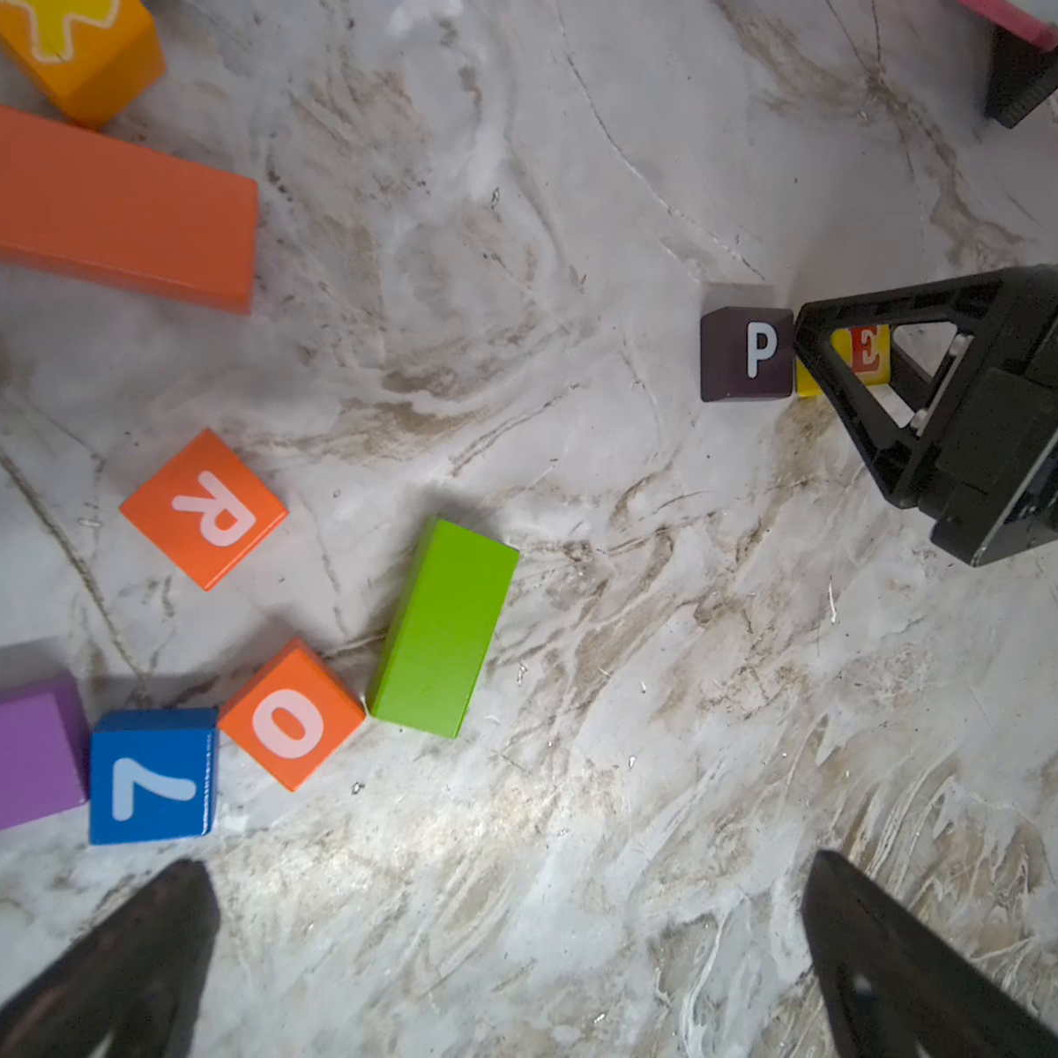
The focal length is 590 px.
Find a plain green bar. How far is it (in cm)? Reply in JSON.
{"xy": [462, 567], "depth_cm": 18.2}
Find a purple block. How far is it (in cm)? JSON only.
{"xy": [3, 747], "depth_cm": 14.6}
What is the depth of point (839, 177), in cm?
23.5
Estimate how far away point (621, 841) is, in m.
0.231
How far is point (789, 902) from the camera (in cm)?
26.5
